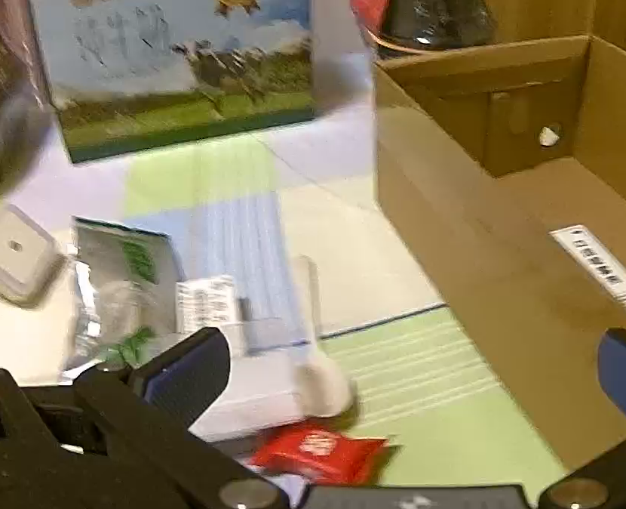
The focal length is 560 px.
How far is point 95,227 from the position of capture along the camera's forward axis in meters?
0.413

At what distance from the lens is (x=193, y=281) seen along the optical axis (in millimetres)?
425

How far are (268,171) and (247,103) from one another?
87mm

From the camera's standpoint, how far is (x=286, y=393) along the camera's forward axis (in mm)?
303

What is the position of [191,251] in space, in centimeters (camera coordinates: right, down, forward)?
(-9.9, -0.1, 45.0)

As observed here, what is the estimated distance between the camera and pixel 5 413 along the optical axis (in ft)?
0.269

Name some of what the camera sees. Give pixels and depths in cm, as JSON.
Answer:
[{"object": "red packet", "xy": [320, 453], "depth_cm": 28.3}, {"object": "table", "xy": [343, 313], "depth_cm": 39.0}, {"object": "small white square case", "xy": [15, 253], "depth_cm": 40.3}, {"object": "cardboard box", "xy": [441, 215], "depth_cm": 34.3}, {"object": "white spoon", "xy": [313, 351], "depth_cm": 36.2}, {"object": "foil pouch", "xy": [113, 291], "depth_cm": 35.3}]

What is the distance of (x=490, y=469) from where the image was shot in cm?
28.6

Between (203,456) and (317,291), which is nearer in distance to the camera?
(203,456)

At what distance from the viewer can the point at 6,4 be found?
1206 millimetres

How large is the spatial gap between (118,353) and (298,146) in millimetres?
309

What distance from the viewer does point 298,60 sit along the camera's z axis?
0.543 meters

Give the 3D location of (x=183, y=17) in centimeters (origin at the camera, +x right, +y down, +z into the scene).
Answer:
(-12.9, -21.6, 48.8)

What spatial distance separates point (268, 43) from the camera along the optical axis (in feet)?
1.720

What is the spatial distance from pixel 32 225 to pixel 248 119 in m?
0.251

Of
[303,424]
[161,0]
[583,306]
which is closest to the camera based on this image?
[583,306]

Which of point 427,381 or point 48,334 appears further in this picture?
point 48,334

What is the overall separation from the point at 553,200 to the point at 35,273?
44.1cm
